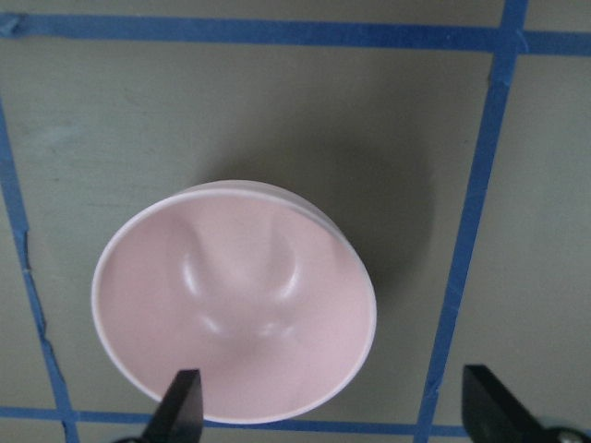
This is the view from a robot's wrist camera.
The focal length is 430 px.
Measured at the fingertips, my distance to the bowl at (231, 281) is 9 centimetres.
